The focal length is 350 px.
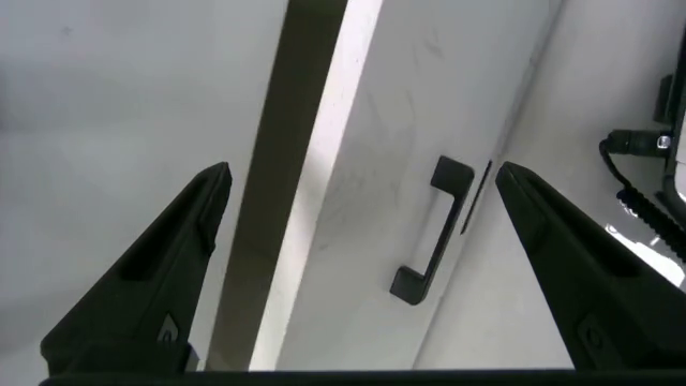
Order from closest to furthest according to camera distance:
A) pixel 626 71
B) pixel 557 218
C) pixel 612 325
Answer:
pixel 612 325
pixel 557 218
pixel 626 71

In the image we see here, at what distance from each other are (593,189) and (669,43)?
0.207 metres

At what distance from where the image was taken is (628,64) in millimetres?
480

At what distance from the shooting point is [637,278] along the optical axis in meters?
0.076

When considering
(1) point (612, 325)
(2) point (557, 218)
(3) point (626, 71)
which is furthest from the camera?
(3) point (626, 71)

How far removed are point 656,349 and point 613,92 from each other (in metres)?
0.564

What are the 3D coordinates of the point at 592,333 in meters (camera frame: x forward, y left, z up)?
(0.081, -0.058, -0.031)

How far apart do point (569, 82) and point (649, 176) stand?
0.169 m

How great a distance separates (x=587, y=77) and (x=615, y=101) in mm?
50

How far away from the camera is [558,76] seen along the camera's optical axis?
521 millimetres

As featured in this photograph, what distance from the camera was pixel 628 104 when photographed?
48.1cm

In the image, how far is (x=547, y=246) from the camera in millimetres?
97

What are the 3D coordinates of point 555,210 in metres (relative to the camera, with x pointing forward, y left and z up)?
(0.098, -0.061, -0.003)

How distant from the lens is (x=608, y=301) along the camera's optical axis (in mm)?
74

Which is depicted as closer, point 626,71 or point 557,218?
point 557,218

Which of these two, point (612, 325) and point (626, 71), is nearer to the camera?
point (612, 325)

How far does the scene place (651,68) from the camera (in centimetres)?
46.9

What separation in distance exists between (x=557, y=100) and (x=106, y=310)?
0.611 metres

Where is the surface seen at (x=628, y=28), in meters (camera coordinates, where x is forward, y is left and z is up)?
(0.477, -0.394, 0.235)

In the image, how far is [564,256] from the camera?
0.291 ft

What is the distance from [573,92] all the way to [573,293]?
542 millimetres

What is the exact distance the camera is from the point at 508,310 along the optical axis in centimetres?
59.6
